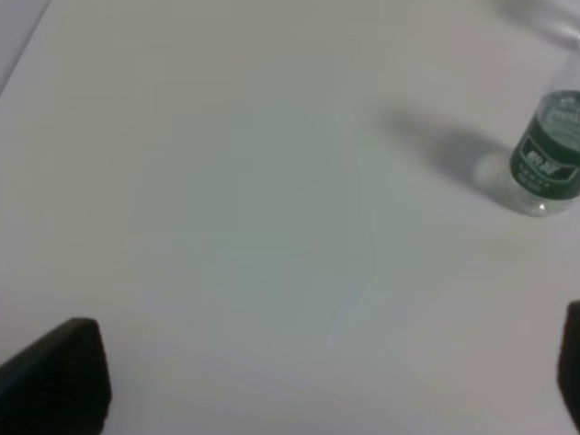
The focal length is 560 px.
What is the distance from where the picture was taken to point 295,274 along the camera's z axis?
380 millimetres

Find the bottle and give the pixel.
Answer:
(547, 155)

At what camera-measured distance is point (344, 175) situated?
1.446 feet

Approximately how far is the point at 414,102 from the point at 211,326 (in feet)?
0.903

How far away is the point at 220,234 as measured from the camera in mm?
397

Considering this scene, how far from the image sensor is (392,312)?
0.367 meters

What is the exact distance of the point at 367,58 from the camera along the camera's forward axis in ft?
1.735

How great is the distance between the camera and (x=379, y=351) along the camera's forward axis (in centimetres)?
35.0

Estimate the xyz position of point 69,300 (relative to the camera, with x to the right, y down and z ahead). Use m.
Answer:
(-0.139, 0.052, 0.356)

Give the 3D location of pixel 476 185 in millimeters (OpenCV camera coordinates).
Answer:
(147, -25, 444)

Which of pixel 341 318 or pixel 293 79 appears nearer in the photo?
pixel 341 318

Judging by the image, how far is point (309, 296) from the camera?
370mm

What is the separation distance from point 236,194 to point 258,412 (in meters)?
0.164

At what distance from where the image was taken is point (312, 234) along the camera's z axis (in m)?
0.402

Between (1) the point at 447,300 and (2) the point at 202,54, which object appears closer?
(1) the point at 447,300

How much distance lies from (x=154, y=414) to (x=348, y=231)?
18.0 cm

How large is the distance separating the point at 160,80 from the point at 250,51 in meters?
0.089
